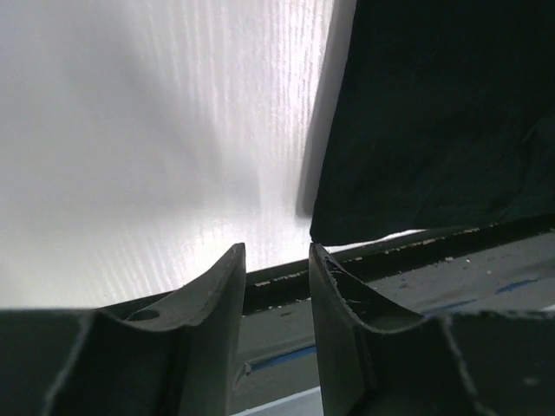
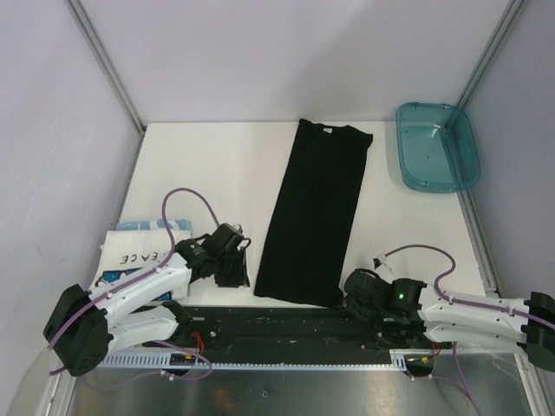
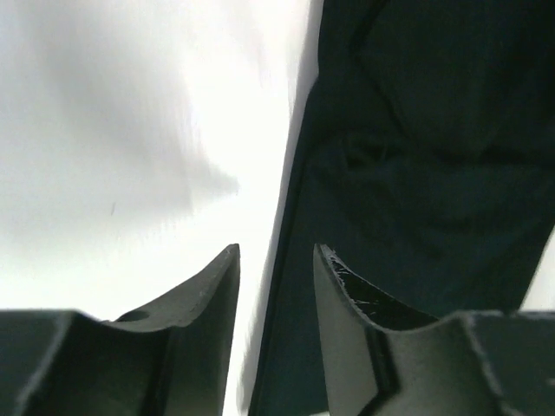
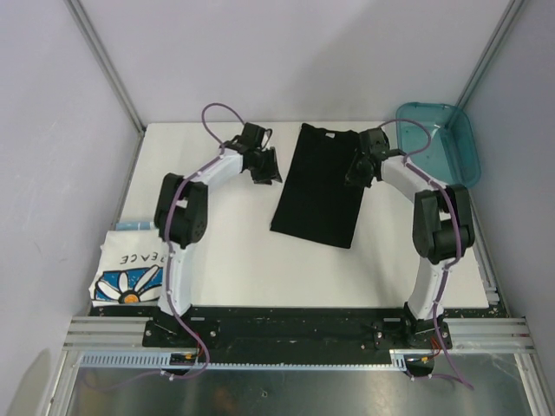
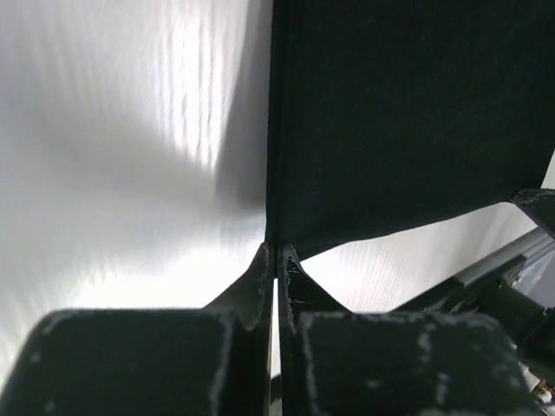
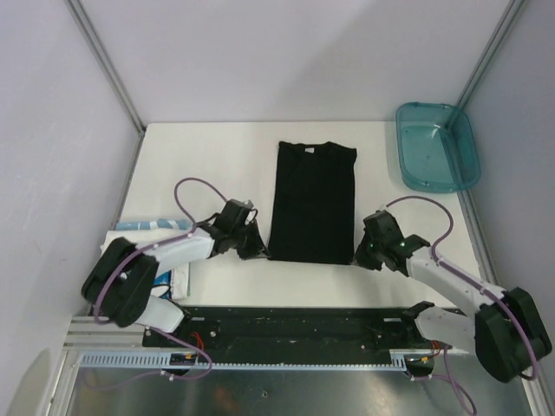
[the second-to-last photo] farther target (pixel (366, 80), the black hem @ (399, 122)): The black hem @ (399, 122)
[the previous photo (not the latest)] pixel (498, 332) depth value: 3.3 centimetres
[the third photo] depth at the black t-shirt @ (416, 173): 21.3 centimetres
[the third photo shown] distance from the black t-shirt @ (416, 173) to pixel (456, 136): 3.6 centimetres
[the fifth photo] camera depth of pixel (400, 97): 17.2 centimetres
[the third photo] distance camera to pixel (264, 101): 16.2 centimetres
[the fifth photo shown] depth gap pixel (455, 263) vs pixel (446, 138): 16.1 centimetres
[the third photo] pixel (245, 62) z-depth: 15.2 centimetres
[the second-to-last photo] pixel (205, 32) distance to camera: 10.8 centimetres
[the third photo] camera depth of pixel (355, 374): 6.7 centimetres
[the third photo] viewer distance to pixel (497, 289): 30.3 centimetres
